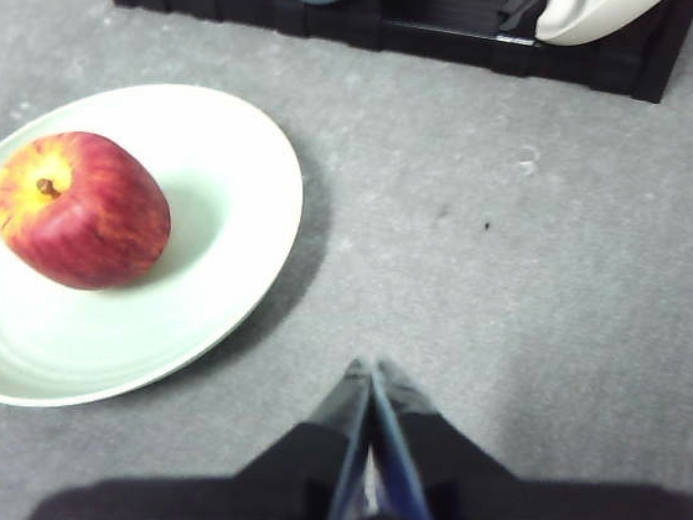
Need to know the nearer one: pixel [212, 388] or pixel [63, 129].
Pixel [212, 388]
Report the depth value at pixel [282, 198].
29.3 centimetres
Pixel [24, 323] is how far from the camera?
28.8 centimetres
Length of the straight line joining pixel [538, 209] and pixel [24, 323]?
26.9 centimetres
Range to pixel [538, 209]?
29.2 centimetres
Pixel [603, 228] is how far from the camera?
28.0 centimetres
